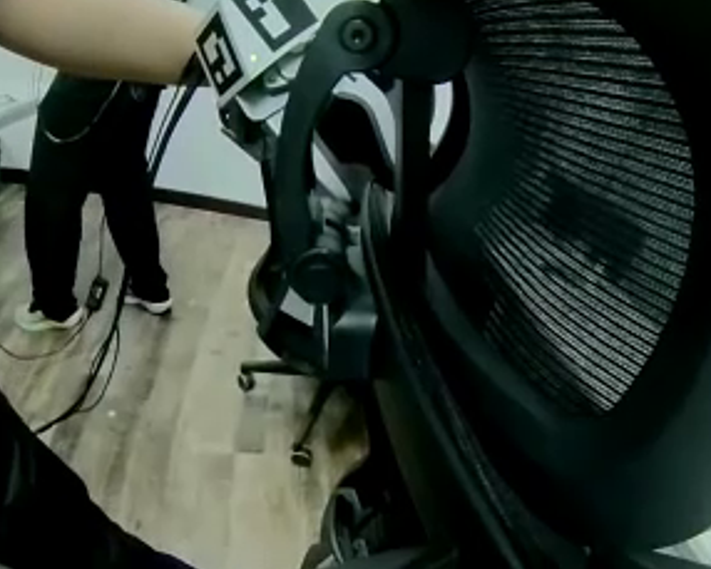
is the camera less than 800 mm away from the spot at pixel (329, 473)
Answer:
No
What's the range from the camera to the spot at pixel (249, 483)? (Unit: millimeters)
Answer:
About 1121 mm
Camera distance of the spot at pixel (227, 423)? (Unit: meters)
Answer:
About 1.312 m
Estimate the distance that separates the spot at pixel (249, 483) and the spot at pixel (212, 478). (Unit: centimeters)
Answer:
About 11.5 cm
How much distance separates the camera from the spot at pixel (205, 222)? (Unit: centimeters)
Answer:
About 257.2 cm
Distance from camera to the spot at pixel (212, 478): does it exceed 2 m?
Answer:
No
